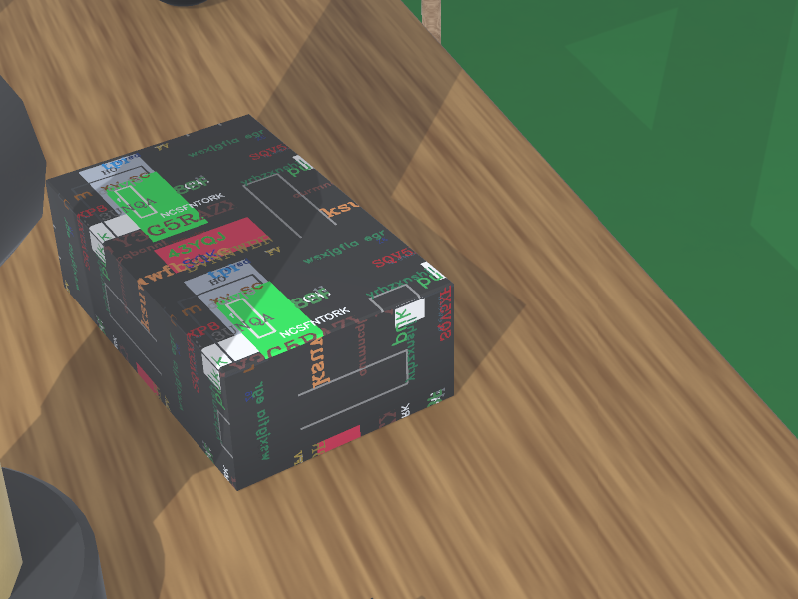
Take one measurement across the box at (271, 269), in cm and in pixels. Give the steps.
True size ≈ 11.2 cm
Edges: (142, 379), (352, 201)
Size in the image = √((352 - 142)² + (379 - 201)²) = 275 px
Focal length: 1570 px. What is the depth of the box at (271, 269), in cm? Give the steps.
Depth = focal length · true size / size in the image = 1570 · 11.2 / 275 = 63.9 cm
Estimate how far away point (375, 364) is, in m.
0.597
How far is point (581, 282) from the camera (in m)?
0.695
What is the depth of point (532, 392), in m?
0.634
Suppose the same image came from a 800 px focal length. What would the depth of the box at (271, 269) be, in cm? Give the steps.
Depth = focal length · true size / size in the image = 800 · 11.2 / 275 = 32.6 cm
